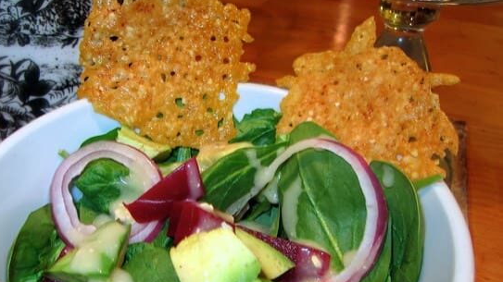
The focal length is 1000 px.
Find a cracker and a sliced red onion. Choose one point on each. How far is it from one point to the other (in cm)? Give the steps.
Cracker: pixel (373, 103), depth ≈ 39.7 cm
Sliced red onion: pixel (370, 223), depth ≈ 36.1 cm
Offset in the image plane ≈ 4.7 cm
Depth offset = 39.7 − 36.1 = 3.6 cm
Straight-line distance = √(offset in the image plane² + depth offset²) = √(4.7² + 3.6²) = 5.9 cm
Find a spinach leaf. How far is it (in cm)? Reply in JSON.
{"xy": [402, 234], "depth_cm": 36.8}
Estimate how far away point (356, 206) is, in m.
0.370
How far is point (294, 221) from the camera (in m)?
0.375
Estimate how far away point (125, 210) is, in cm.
36.6
